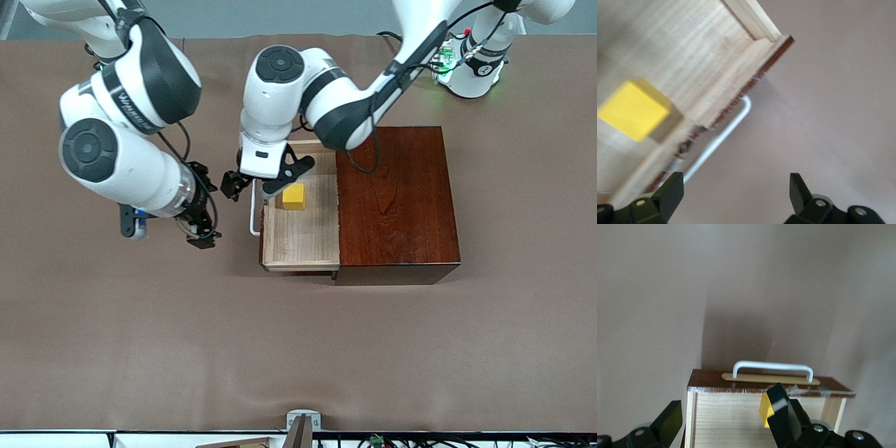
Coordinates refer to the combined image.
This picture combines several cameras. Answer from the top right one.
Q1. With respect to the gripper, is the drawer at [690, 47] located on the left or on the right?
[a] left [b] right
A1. a

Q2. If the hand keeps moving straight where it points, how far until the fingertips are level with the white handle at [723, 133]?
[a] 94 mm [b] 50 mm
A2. a

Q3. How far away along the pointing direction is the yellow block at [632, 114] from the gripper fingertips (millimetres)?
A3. 25 mm

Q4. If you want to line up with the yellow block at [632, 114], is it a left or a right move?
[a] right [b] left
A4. b

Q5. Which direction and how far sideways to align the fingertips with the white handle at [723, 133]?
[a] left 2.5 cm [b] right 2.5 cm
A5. a

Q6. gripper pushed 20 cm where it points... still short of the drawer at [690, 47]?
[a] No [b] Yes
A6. a

